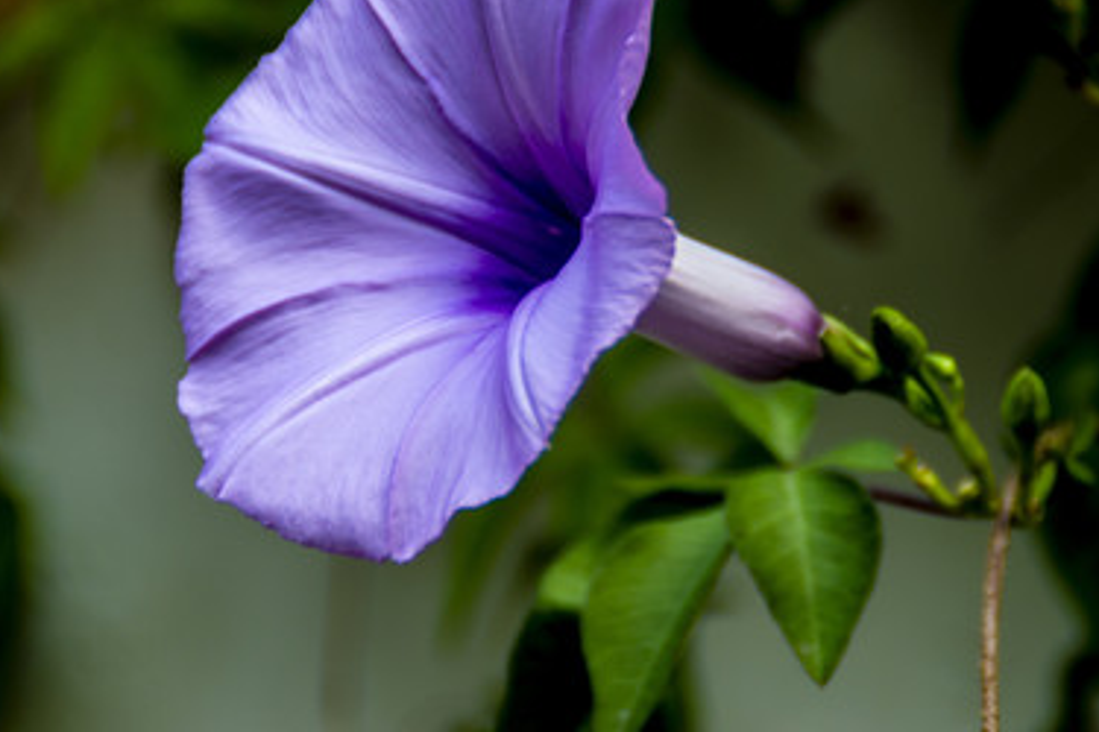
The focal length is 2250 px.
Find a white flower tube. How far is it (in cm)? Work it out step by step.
Position in the image: (734, 314)
Endpoints: (660, 285), (822, 352)
Apparent span = sqrt((822 - 660)^2 + (352 - 285)^2) = 175 px
True span: about 1.9 cm
Distance = focal length * true span / apparent span = 2250 * 1.9 / 175 = 24.4 cm
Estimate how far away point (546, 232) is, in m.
0.264
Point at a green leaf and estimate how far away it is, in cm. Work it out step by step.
Position in the image: (807, 557)
Endpoints: (786, 472), (830, 674)
Apparent span = sqrt((830 - 786)^2 + (674 - 472)^2) = 207 px
True span: about 2.2 cm
Distance = focal length * true span / apparent span = 2250 * 2.2 / 207 = 23.9 cm
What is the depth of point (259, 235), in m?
0.260
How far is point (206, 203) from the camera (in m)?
0.259
